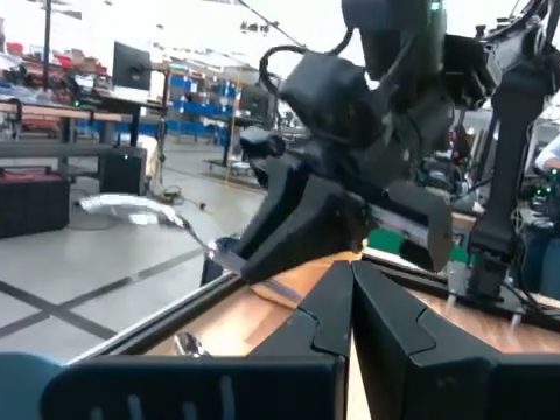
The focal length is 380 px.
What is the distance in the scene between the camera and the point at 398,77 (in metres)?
0.251

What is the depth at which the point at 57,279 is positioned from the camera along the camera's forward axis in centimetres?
222.4

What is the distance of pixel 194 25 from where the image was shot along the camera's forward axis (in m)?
4.854

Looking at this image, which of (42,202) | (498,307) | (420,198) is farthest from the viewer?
(42,202)

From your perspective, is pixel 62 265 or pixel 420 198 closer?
pixel 420 198

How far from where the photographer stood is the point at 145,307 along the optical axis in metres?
2.074

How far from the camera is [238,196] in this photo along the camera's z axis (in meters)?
4.780

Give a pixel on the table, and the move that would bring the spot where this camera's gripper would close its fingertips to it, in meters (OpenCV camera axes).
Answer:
[502,331], offset (0.326, 0.171, 0.446)

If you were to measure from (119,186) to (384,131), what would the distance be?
139.06 inches

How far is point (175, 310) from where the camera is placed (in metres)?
0.450

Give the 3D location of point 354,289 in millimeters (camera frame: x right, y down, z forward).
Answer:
(17, 18, 84)

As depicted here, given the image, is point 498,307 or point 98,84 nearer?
point 498,307

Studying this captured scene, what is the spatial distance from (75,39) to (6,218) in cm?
256.2

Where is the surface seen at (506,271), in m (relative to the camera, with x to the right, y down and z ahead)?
(0.397, 0.107, 0.621)

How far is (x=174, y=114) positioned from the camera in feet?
17.400

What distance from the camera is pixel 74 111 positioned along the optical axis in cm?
326.8

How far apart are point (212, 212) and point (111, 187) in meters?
0.943

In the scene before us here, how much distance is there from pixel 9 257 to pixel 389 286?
2853 mm
